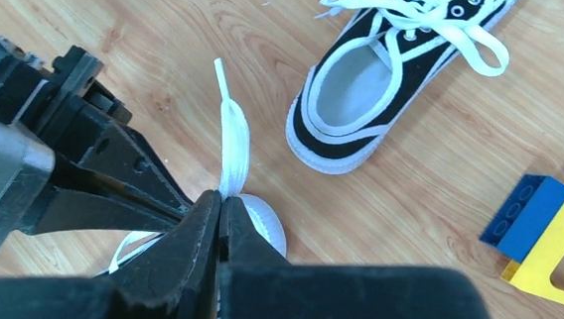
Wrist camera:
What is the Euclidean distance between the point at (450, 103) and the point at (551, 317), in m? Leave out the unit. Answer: 0.180
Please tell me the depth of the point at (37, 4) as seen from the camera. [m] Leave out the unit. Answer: 0.431
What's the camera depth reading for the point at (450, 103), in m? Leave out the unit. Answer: 0.366
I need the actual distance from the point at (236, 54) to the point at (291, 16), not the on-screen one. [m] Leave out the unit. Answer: 0.061
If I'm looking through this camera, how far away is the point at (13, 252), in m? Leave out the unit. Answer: 0.415
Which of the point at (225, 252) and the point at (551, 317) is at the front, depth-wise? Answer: point at (225, 252)
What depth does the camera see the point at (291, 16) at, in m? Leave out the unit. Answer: 0.390
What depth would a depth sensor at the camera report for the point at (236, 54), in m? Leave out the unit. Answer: 0.395
